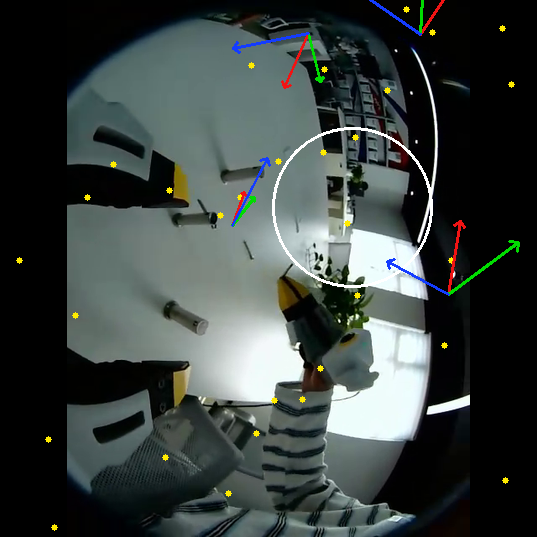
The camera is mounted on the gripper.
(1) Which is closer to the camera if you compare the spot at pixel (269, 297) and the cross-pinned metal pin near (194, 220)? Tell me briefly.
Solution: Pretty sure it's the cross-pinned metal pin near (194, 220).
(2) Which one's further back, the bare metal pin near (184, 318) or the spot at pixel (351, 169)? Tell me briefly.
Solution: Looks like the spot at pixel (351, 169).
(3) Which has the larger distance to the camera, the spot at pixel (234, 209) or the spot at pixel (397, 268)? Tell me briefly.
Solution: The spot at pixel (397, 268) sits farther back.
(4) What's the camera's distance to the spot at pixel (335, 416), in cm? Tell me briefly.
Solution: The spot at pixel (335, 416) sits about 167.9 cm away.
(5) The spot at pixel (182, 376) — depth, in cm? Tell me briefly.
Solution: Roughly 9.0 cm from the viewpoint.
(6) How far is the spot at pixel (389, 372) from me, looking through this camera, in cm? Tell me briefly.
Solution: Maybe 182.3 cm.
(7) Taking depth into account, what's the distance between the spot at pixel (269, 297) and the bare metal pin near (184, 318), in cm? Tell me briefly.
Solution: My estimate is 32.9 cm.
